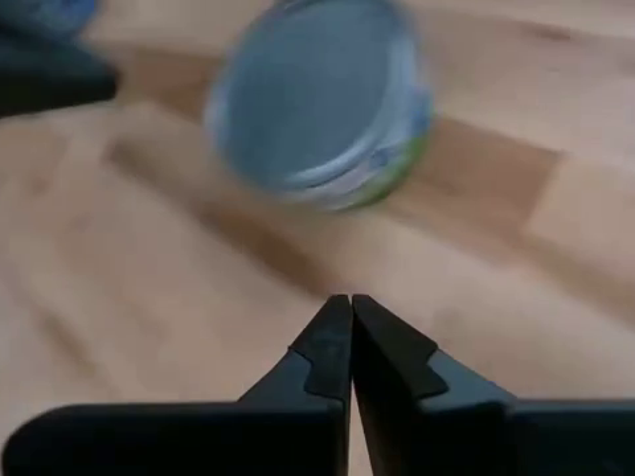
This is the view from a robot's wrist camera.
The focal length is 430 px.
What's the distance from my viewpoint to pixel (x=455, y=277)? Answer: 15.2 cm
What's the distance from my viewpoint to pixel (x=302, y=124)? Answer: 14.7 cm
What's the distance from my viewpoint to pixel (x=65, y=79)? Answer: 13.2 cm
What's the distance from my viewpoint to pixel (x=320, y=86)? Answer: 14.7 cm
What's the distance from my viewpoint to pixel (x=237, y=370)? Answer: 18.4 cm
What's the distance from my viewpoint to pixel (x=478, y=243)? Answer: 15.2 cm
